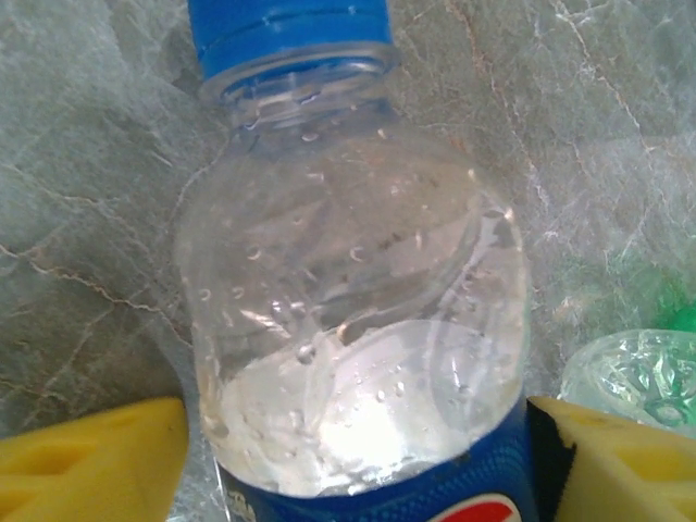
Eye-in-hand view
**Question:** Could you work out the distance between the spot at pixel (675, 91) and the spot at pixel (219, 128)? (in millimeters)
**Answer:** 158 mm

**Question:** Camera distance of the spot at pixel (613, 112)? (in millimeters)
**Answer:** 136 mm

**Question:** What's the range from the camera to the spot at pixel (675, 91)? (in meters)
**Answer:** 0.148 m

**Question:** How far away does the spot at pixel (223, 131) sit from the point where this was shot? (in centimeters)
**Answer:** 8.5 cm

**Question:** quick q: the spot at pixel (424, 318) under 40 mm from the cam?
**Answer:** nope

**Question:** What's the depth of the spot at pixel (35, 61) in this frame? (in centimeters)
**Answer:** 7.0 cm

